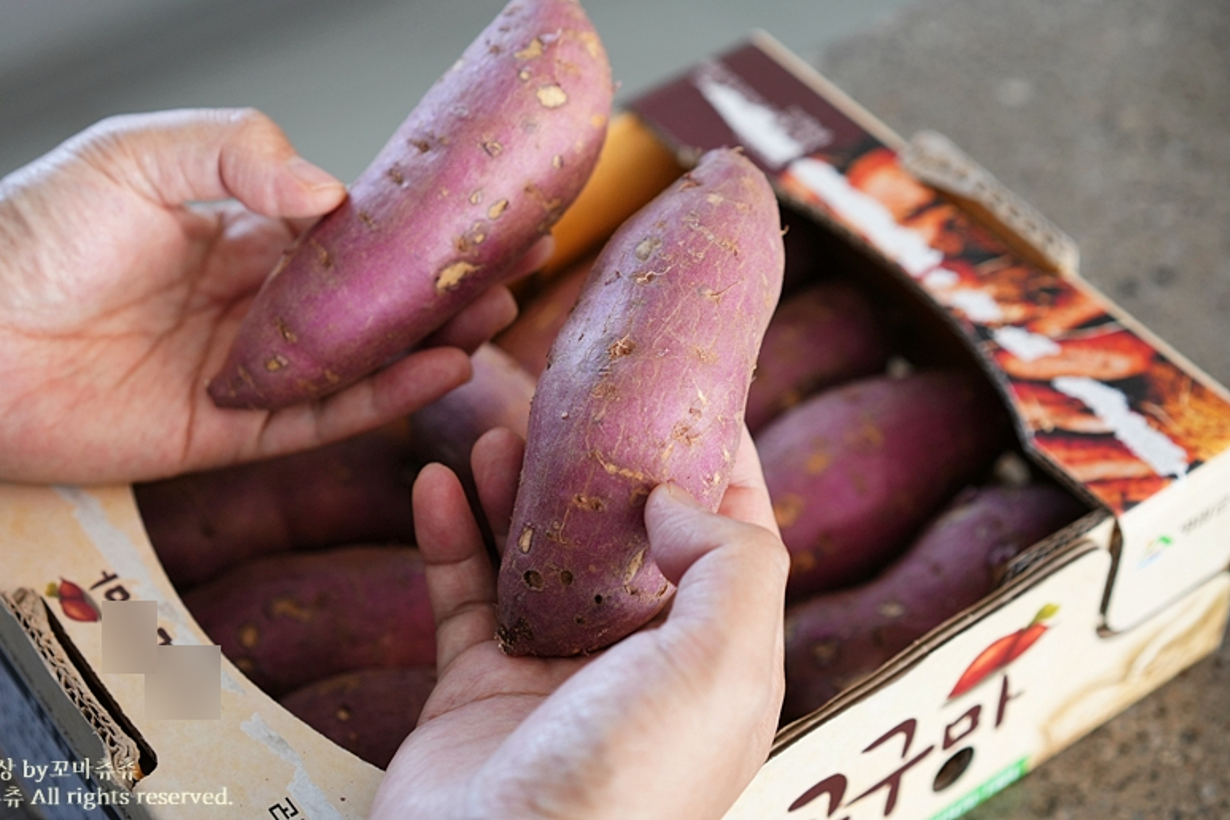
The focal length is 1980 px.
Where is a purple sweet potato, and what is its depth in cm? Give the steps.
Location: (636, 407)
Opposite edges: (541, 655), (741, 159)
Size in pixels = sqrt((741 - 541)^2 + (655 - 159)^2) = 535 px
Real size ≈ 14.5 cm
Distance = focal length * real size / size in pixels = 1980 * 14.5 / 535 = 53.7 cm
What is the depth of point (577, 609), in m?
0.529
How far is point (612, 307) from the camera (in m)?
0.549
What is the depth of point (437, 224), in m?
0.592
